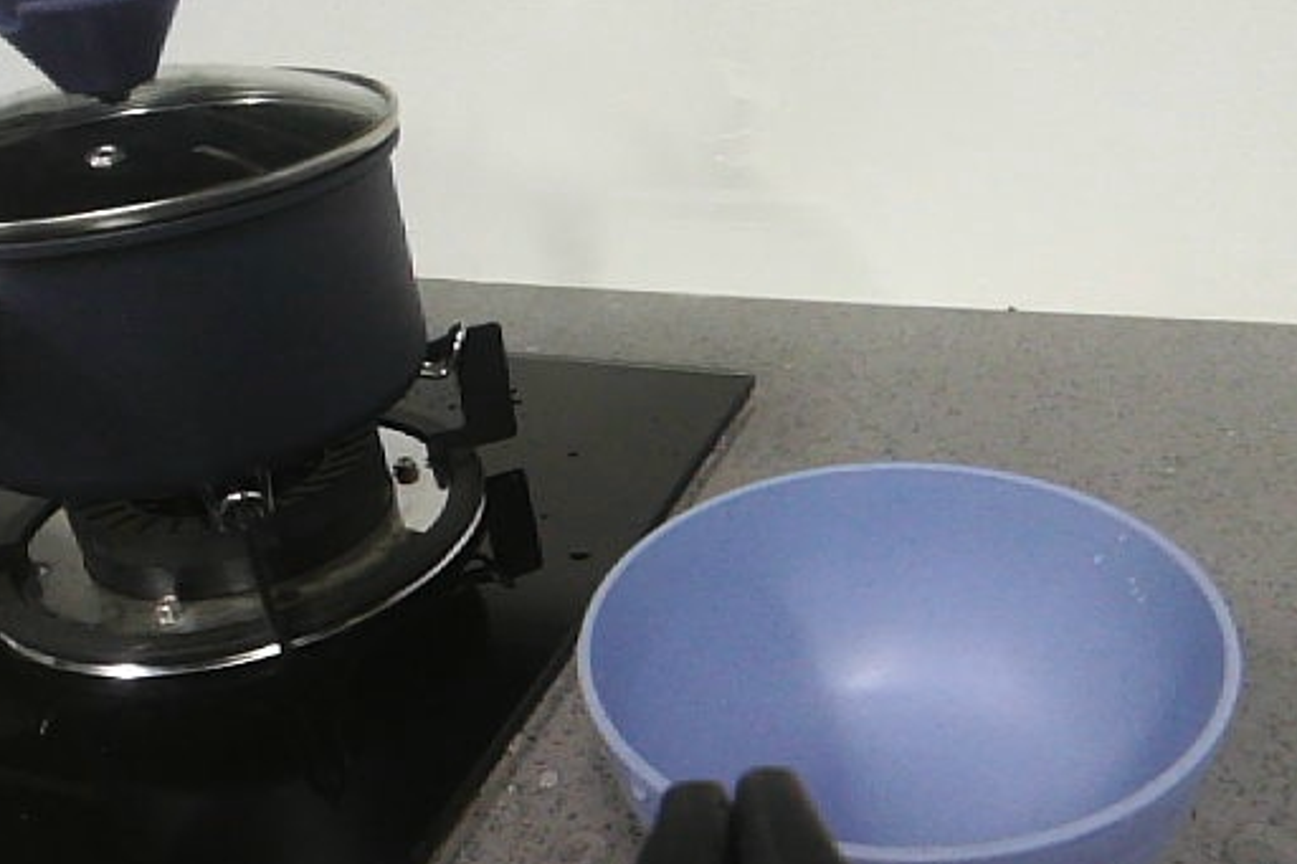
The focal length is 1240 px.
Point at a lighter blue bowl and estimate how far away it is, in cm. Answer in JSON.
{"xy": [991, 672], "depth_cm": 35.2}
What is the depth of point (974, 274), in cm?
63.2
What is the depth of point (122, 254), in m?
0.338
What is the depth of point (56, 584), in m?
0.431
